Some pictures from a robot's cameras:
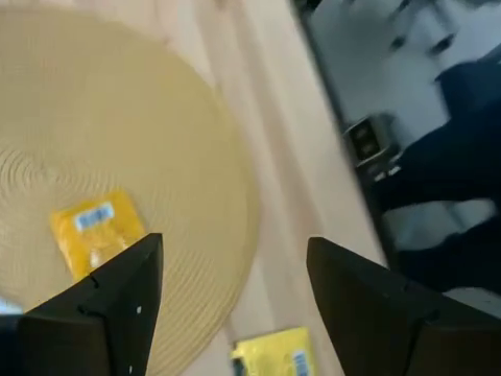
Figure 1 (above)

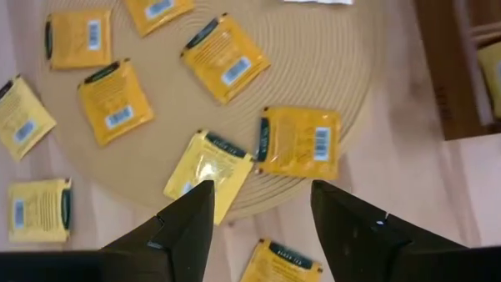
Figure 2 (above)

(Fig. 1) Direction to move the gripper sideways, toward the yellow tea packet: left.
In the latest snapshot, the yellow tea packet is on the left.
